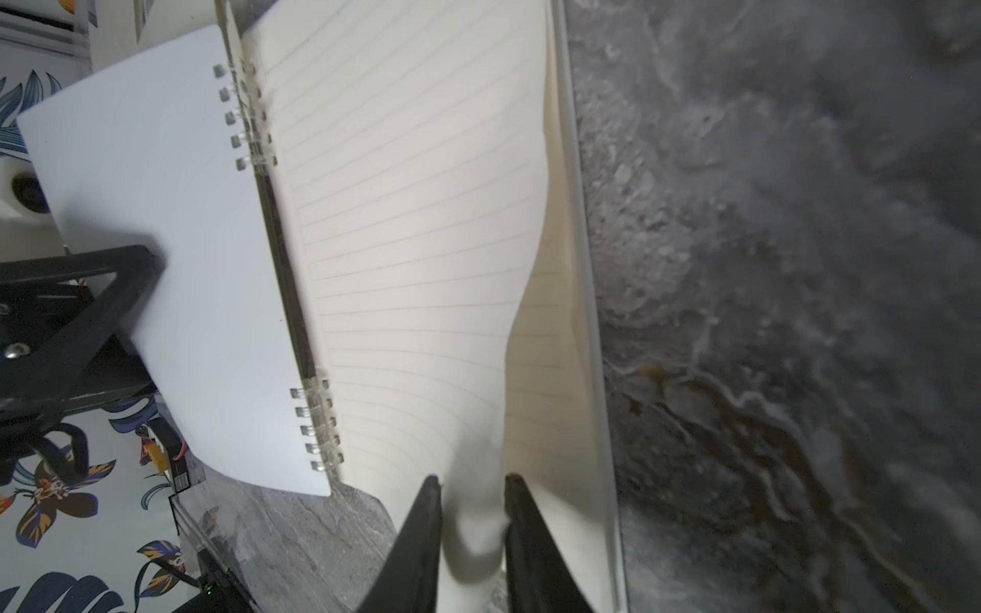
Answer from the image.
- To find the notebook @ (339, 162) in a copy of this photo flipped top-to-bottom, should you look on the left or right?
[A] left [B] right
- A
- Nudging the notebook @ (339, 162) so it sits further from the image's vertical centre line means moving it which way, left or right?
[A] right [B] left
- B
